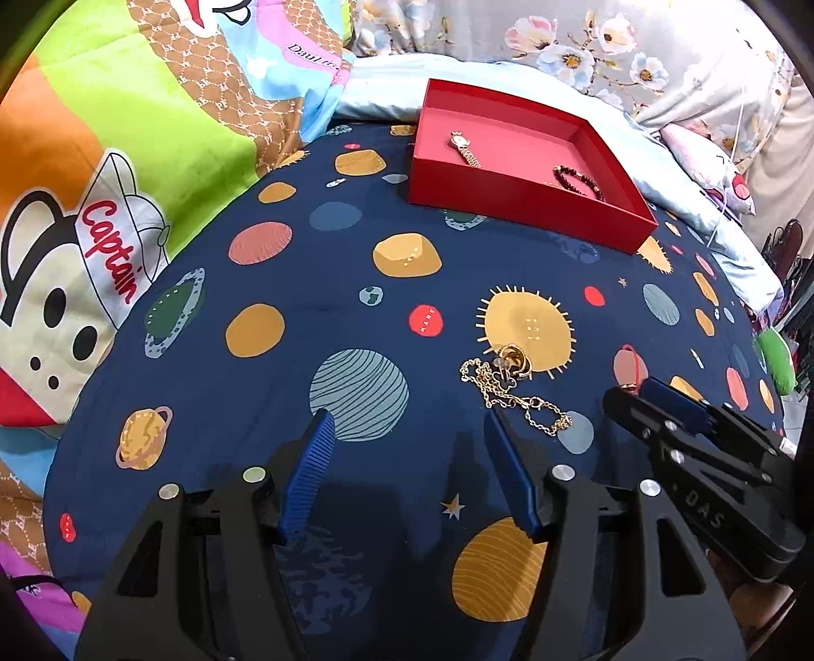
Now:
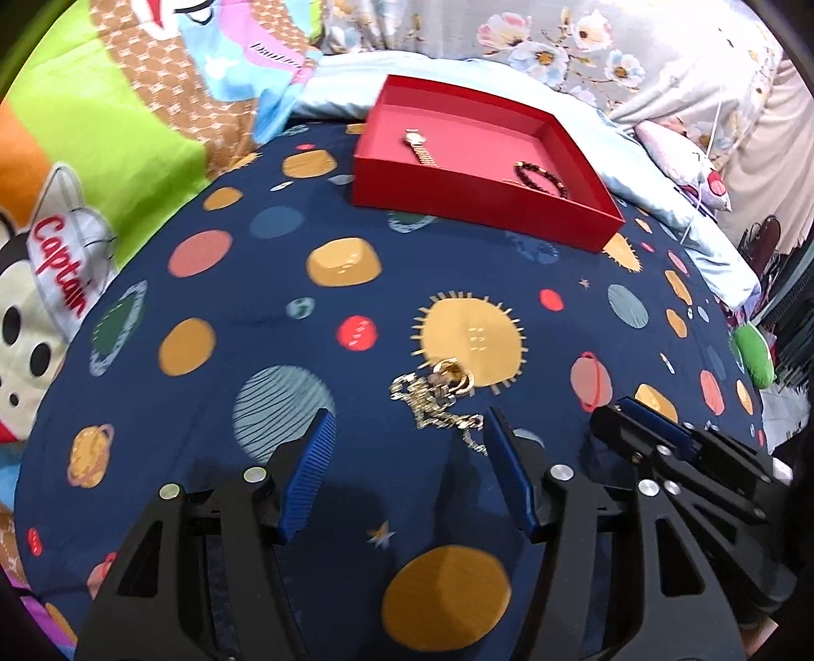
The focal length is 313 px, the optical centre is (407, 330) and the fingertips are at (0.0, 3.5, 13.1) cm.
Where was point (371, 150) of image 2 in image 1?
[423, 151]
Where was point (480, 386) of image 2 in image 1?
[537, 371]
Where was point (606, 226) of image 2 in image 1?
[639, 228]
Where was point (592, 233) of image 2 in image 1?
[627, 234]
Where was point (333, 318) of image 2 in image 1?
[402, 306]
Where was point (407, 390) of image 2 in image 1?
[475, 372]
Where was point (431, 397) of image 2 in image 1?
[495, 380]
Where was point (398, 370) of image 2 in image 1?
[465, 355]
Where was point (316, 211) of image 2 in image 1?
[372, 208]
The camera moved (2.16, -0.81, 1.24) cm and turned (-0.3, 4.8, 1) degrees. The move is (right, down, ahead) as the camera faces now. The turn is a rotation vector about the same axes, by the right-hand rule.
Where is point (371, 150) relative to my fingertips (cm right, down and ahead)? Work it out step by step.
Same point in image 1: (423, 151)
Lens distortion: too large to triangulate
Depth by eye ≈ 27.9 cm
Right of the camera ≈ -3.6 cm
Down from the camera ≈ -18.3 cm
Offset = (right, down, depth) - fingertips = (-3.6, -18.3, 27.9) - (0.0, 3.5, 13.1) = (-3.6, -21.8, 14.8) cm
Between the fingers? no
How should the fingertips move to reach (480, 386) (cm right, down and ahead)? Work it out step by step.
Same point in image 1: (537, 371)
Lens distortion: too large to triangulate
Depth by eye ≈ 15.7 cm
Right of the camera ≈ 3.8 cm
Down from the camera ≈ 2.9 cm
Offset = (right, down, depth) - fingertips = (3.8, 2.9, 15.7) - (0.0, 3.5, 13.1) = (3.8, -0.6, 2.6) cm
Between the fingers? no
